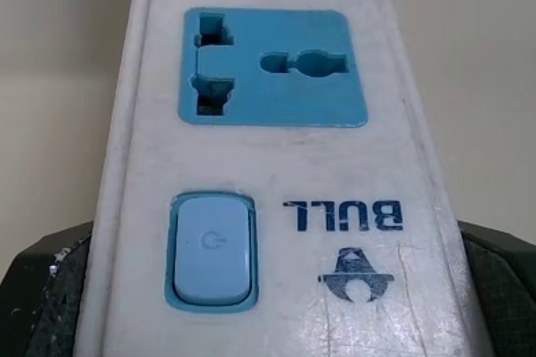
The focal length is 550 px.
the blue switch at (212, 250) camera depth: 8 cm
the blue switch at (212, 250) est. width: 1 cm
